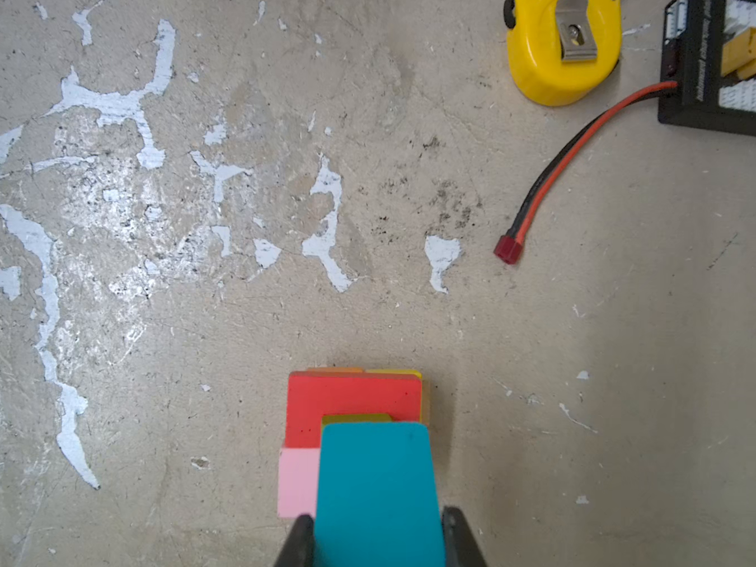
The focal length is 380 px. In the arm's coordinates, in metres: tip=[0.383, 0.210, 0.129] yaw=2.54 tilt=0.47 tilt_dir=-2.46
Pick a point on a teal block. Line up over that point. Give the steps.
Teal block: at (377, 524)
Going straight down, the gripper lands at: (365, 537)
Gap right in the picture ~ 0.002 m
Gap up in the picture ~ 0.008 m
Picture right, in the arm's axes = (cos(yaw), sin(yaw)) = (cos(2.54), sin(2.54)) = (-0.824, 0.566)
Picture up, in the arm's axes = (-sin(yaw), cos(yaw)) = (-0.566, -0.824)
Move = gap right * picture right + gap up * picture up = 0.002 * (-0.824, 0.566) + 0.008 * (-0.566, -0.824) = (-0.006, -0.005) m
New position = tip + move = (0.383, 0.210) + (-0.006, -0.005) = (0.377, 0.205) m
Length of the move = sqrt((-0.006)**2 + (-0.005)**2) = 0.008 m
Already lined up (within 0.02 m)? 0.008 < 0.02, so yes
